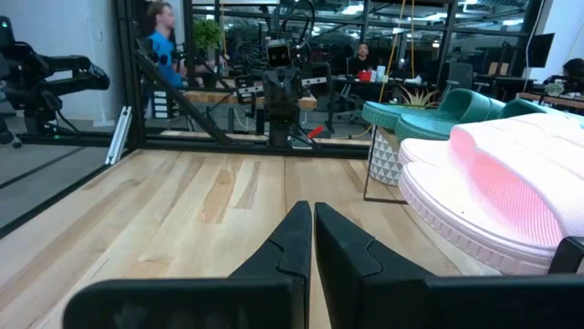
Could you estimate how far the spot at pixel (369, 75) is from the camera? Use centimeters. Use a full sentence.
The distance between the camera and the spot at pixel (369, 75) comes out to 452.9 cm.

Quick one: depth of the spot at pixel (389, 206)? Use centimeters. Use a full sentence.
The depth of the spot at pixel (389, 206) is 54.1 cm.

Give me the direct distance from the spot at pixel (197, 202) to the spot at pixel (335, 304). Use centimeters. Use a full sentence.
The direct distance between the spot at pixel (197, 202) and the spot at pixel (335, 304) works out to 46.2 cm.

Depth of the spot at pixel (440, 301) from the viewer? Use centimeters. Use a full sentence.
In camera coordinates, the spot at pixel (440, 301) has a depth of 3.7 cm.

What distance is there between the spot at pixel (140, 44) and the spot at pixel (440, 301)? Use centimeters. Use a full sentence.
Taking depth into account, the spot at pixel (140, 44) and the spot at pixel (440, 301) are 81.8 cm apart.

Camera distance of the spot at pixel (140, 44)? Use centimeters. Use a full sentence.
Relative to the camera, the spot at pixel (140, 44) sits at a depth of 70.0 cm.

